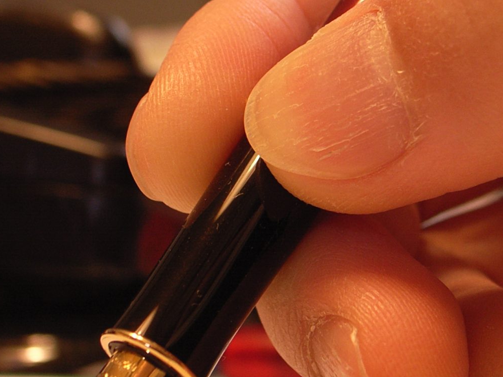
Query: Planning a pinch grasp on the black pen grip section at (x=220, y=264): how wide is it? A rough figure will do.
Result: Roughly 1 cm
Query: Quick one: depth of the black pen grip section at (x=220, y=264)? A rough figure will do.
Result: Roughly 10 cm
